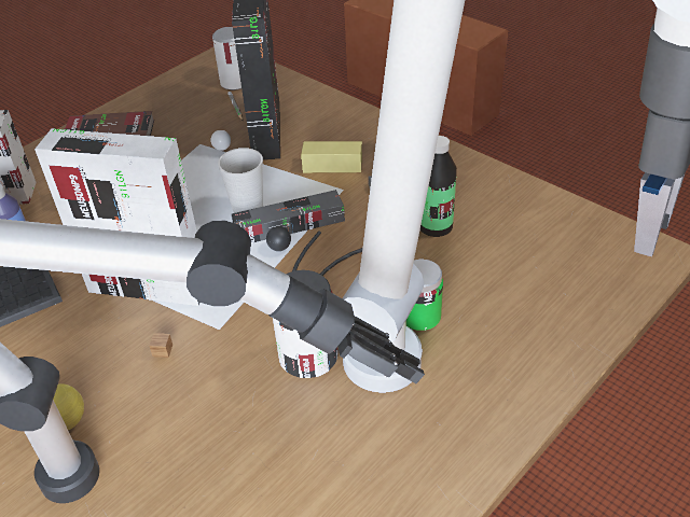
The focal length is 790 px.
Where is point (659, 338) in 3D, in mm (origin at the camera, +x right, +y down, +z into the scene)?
(841, 215, 2160)

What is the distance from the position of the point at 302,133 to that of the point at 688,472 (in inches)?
46.63

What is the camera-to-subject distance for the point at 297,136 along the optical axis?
62.85 inches

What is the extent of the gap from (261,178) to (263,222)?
0.08 metres

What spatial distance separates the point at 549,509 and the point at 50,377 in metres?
1.28

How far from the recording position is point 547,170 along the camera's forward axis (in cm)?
271.4

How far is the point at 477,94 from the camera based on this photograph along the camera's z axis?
9.093ft

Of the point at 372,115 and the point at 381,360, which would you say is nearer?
the point at 381,360

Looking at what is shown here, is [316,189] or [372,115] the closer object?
[316,189]

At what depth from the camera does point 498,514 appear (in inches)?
71.05

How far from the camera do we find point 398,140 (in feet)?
2.75

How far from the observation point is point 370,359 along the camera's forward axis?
0.83 metres

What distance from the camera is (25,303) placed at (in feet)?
4.13

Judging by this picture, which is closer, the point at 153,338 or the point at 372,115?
the point at 153,338

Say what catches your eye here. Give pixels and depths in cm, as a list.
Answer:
- ball (220, 140): 154.3 cm

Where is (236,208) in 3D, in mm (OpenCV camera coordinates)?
(-192, -89, 1396)

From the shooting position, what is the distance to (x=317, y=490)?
3.327ft

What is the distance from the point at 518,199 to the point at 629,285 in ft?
0.85
